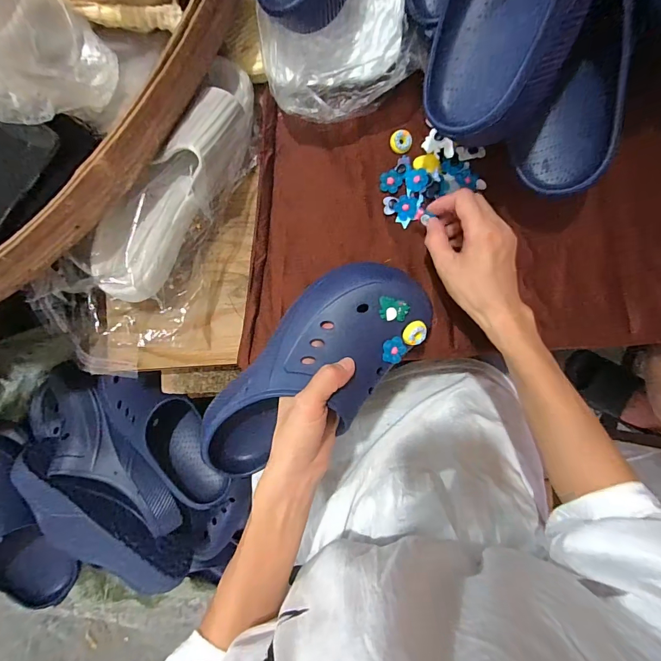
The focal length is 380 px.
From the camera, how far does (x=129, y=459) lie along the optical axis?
0.56m

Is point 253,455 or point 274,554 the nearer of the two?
point 274,554

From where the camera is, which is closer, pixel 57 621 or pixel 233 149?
pixel 233 149

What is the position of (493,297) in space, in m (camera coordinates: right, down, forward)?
(0.145, -0.029, 0.335)

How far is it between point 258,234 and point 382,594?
35.0cm

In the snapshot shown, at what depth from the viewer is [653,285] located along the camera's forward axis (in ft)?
1.36

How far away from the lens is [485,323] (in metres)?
0.34

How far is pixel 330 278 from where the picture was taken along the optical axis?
356 mm

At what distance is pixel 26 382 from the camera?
761 mm

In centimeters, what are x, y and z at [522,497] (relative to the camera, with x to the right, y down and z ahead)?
(22.4, 19.5, 44.2)

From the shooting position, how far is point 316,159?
0.43 metres

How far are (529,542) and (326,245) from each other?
1.279ft

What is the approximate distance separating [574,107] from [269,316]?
358 mm

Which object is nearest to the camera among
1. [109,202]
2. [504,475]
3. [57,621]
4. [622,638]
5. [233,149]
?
[622,638]

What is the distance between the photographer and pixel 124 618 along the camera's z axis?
3.692 ft

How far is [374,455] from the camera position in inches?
17.79

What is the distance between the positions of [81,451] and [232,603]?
0.38 metres

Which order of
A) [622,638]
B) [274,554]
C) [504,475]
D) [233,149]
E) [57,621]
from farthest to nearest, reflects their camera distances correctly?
[57,621], [504,475], [233,149], [274,554], [622,638]

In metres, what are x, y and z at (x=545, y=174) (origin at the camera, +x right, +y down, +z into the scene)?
(0.209, -0.152, 0.364)

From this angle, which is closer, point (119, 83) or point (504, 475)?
point (119, 83)

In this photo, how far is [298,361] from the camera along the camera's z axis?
0.33m

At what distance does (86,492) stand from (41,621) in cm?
100.2

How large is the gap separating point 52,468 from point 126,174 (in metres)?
0.44
